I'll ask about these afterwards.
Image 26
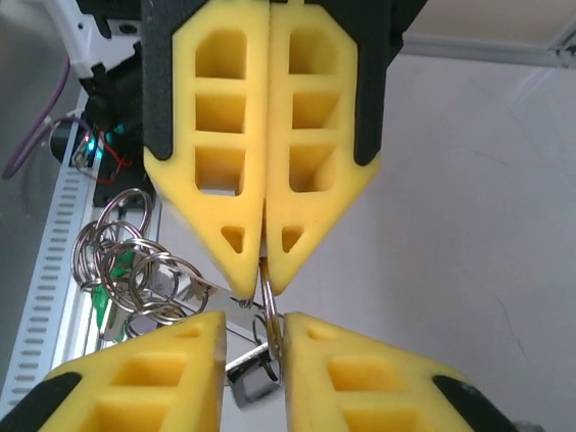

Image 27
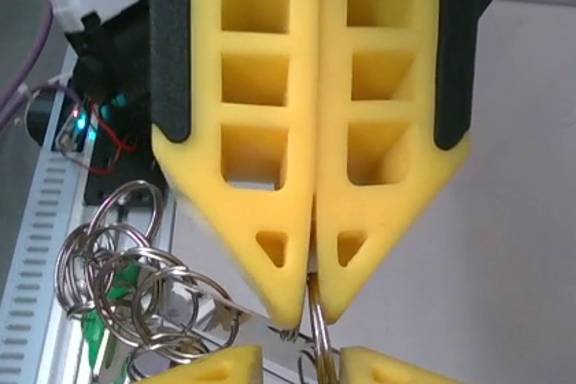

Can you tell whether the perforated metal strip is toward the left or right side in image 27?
Left.
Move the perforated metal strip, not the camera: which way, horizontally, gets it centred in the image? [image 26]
Right.
